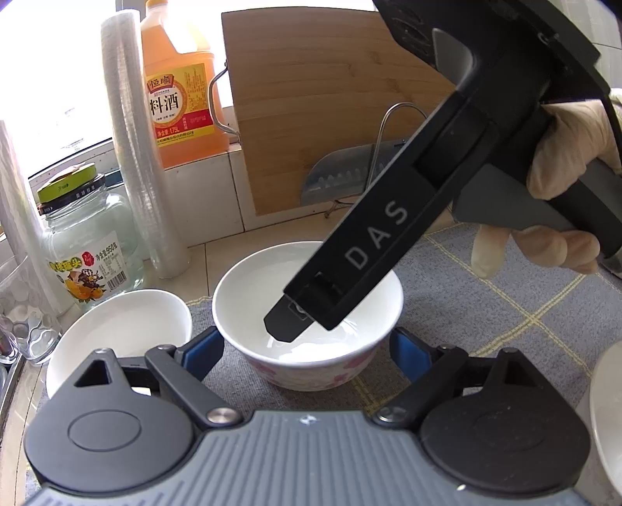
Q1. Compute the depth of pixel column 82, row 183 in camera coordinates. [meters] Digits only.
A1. 0.205

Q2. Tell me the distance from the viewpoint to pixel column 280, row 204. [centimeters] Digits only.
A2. 27.6

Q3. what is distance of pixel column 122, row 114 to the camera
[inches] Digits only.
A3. 8.3

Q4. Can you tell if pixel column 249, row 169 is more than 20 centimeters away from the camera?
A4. Yes.

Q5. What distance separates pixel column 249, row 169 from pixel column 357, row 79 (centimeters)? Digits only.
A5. 16.3

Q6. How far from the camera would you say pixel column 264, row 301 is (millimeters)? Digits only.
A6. 196

